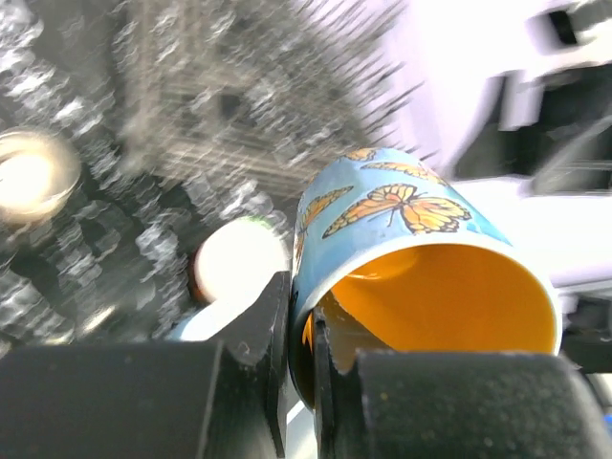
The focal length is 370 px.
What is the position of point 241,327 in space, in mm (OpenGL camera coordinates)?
(-15, -22, -87)

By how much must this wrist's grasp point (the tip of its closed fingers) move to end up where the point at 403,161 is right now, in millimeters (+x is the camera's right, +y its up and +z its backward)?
(42, 49, -7)

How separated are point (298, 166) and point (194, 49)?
0.886ft

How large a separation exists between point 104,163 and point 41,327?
0.217 m

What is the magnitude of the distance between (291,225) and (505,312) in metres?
0.525

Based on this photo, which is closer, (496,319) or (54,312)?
(496,319)

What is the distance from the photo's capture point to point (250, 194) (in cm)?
61.7

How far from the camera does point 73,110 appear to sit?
48.7 cm

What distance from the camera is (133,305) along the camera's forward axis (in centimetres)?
46.2

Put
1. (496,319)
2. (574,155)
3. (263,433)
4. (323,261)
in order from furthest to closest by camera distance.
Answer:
(574,155)
(496,319)
(323,261)
(263,433)

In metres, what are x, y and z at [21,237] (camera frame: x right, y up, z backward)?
(-0.320, -0.005, -0.412)

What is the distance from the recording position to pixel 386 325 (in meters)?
0.175

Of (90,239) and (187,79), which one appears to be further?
(187,79)

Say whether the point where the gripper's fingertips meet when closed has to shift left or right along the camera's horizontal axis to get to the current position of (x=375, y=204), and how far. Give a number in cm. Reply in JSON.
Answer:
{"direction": "right", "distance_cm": 2.4}

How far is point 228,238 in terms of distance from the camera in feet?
1.578

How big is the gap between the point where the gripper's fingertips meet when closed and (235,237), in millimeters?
353

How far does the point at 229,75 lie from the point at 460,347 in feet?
2.119

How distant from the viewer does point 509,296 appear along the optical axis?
0.440 ft

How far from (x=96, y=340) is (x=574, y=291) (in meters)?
0.777

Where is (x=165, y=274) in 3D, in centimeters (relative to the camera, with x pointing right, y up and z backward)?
(-18.9, -5.6, -49.7)

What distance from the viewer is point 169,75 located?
591 millimetres

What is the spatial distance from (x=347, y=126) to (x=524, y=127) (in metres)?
0.516

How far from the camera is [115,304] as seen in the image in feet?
1.475

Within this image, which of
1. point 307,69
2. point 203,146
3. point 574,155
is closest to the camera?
point 574,155

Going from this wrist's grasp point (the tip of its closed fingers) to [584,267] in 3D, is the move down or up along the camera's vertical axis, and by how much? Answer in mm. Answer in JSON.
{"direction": "down", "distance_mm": 42}

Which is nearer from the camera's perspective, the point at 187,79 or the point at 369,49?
the point at 187,79

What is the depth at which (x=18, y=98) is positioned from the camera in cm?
45.3
